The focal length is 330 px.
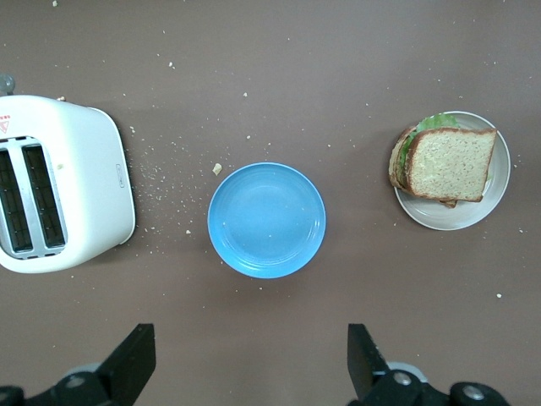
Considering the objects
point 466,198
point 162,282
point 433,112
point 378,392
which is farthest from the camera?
point 162,282

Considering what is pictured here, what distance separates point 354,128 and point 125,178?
15.29 inches

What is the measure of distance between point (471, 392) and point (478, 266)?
1.939 ft

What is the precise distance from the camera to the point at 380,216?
57.6 cm

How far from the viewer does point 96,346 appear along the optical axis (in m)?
0.60

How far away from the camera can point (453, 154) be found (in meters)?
0.48

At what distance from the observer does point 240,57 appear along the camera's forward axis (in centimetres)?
53.2

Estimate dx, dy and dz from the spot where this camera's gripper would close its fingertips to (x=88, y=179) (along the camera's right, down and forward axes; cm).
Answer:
(-23.1, -9.7, 26.0)

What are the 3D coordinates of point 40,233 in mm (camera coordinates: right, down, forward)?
(-294, 34, 409)

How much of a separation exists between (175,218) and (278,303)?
23.9 centimetres

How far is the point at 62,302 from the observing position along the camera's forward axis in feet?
1.93

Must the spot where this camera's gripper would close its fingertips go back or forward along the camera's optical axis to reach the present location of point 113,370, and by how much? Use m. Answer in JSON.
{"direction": "back", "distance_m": 0.051}

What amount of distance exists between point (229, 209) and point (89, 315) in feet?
1.08

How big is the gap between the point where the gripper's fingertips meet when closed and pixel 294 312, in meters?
0.46

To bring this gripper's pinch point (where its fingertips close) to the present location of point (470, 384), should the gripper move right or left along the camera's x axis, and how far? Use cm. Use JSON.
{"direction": "right", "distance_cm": 7.0}

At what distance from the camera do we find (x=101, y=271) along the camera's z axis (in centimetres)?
58.2

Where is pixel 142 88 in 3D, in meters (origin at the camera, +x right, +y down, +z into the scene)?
(-0.216, -0.195, 0.537)

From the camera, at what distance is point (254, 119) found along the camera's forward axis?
1.796 ft

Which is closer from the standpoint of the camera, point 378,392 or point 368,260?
point 378,392

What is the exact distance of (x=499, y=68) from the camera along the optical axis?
540 mm

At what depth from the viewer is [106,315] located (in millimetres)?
595

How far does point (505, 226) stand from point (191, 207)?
559mm

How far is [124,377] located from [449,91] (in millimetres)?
608

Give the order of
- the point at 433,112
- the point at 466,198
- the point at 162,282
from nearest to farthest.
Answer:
1. the point at 466,198
2. the point at 433,112
3. the point at 162,282

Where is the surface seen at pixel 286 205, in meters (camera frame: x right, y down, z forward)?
(0.022, -0.001, 0.562)

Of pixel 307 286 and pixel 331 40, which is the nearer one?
pixel 331 40

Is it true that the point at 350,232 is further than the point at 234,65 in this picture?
Yes
